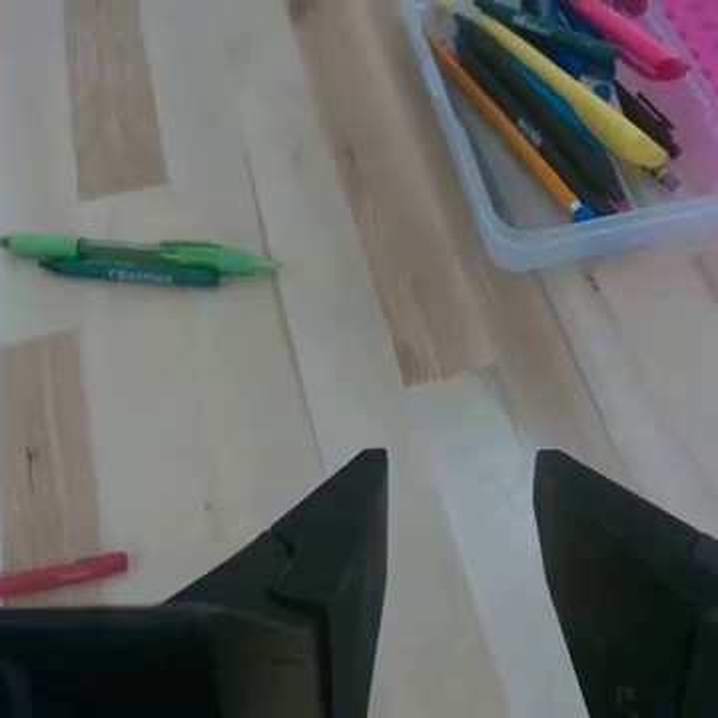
<question>What does the arm have to do, in the gripper's frame, to bring its fingertips to the red pen at (42, 579)? Answer in metres. Positive means left and down and forward.</question>
<answer>(0.152, 0.112, 0.111)</answer>
